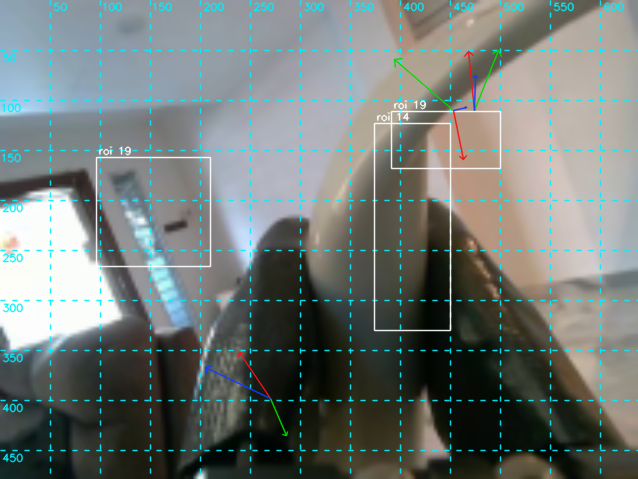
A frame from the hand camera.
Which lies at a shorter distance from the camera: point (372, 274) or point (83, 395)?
Point (372, 274)
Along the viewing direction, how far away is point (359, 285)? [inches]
2.6 inches
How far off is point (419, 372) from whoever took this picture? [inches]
2.7 inches
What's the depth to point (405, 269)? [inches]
2.4 inches
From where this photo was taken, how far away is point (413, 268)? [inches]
2.4 inches
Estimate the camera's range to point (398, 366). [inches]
2.7 inches
